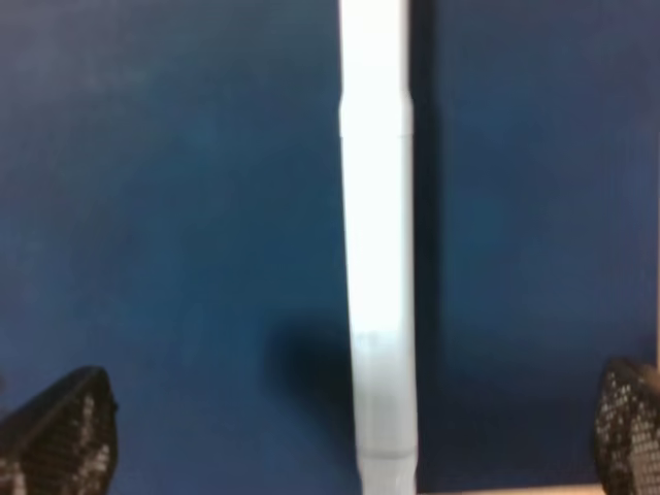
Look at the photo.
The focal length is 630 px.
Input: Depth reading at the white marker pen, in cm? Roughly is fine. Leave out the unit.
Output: 14
